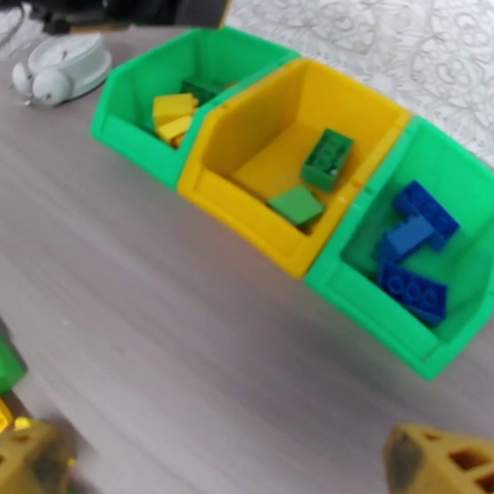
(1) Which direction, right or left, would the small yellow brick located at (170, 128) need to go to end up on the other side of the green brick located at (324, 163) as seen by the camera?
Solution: right
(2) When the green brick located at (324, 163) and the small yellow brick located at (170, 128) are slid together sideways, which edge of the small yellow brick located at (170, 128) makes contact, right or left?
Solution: right
